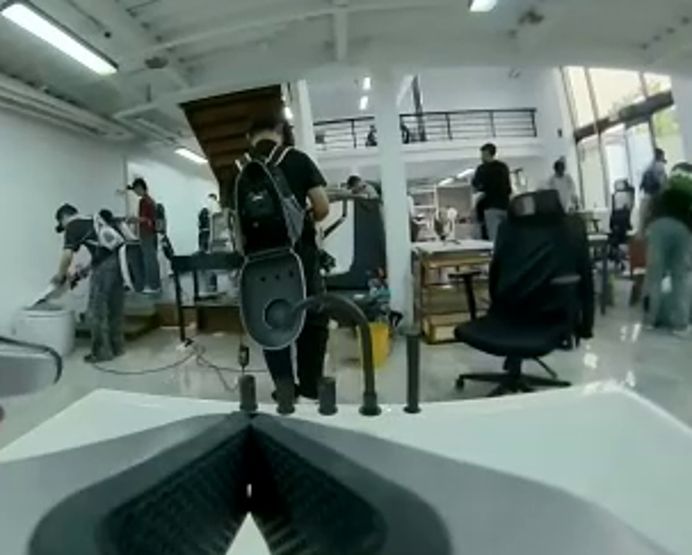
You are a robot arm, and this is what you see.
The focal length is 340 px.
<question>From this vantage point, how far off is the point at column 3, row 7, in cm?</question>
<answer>100.1 cm, roughly.</answer>
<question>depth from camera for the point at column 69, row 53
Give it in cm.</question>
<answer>I'd estimate 167.5 cm.</answer>
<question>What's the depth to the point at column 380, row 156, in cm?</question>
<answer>Approximately 332.5 cm.</answer>
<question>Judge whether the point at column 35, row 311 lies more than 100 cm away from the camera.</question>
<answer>yep</answer>
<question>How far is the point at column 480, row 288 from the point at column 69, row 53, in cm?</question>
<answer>About 396.3 cm.</answer>
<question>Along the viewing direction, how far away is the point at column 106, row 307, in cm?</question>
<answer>About 247.0 cm from the camera.</answer>
